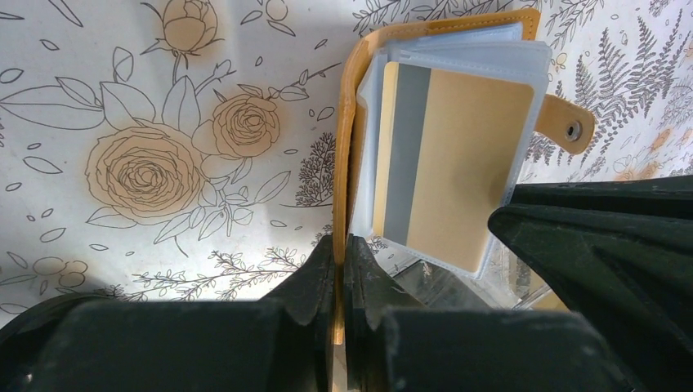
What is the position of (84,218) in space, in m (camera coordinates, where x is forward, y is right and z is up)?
(0.129, -0.098, -0.007)

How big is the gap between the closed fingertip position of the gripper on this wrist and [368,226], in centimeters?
2.3

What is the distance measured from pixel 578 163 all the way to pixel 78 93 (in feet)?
0.991

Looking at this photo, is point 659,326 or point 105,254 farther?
point 105,254

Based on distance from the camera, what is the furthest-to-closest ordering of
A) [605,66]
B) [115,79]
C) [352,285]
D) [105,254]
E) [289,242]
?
[605,66] → [289,242] → [105,254] → [115,79] → [352,285]

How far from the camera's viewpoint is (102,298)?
0.143 metres

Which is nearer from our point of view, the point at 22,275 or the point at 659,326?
the point at 659,326

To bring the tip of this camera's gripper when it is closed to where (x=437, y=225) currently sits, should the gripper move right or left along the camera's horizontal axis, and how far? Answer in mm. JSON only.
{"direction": "right", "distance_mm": 40}

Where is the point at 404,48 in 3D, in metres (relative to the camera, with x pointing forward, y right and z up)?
(0.130, 0.021, 0.056)

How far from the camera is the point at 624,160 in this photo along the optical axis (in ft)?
0.963

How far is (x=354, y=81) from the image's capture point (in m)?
0.128

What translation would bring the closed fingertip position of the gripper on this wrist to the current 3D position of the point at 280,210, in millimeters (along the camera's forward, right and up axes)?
(17, -30, 14)

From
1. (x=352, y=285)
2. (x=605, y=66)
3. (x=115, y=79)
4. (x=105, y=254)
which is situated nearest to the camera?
(x=352, y=285)

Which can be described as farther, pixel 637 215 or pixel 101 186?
pixel 101 186

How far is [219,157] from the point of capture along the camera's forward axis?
140mm

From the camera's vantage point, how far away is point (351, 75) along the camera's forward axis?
0.419ft

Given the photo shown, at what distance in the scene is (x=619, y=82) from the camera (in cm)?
23.4

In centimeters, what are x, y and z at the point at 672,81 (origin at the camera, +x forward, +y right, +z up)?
(26.4, 24.6, 9.0)

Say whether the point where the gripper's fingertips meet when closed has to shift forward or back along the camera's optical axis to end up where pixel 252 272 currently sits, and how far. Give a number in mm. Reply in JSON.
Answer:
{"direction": "forward", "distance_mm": 28}

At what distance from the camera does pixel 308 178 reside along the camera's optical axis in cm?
16.4

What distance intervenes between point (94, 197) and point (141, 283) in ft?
0.151

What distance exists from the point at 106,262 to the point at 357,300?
11.8 cm

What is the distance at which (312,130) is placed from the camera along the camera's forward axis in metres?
0.152

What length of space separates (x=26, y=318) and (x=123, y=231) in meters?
0.040

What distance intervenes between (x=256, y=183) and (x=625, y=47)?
0.241m

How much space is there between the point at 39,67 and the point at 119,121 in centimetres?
2.4

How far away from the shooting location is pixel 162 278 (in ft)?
0.511
